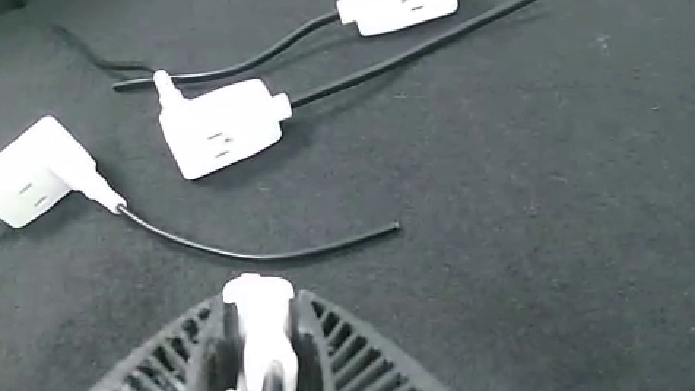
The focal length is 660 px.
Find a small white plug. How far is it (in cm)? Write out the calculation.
Location: (44, 164)
Opposite edges: (7, 223), (90, 156)
Span in the image = √((90 - 7)² + (223 - 156)²) = 107 px
Physical span ≈ 5.0 cm
Depth = focal length × physical span / span in the image = 660 × 5.0 / 107 = 30.8 cm
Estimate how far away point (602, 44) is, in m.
0.285
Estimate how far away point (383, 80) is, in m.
0.307
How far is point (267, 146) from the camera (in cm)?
30.1
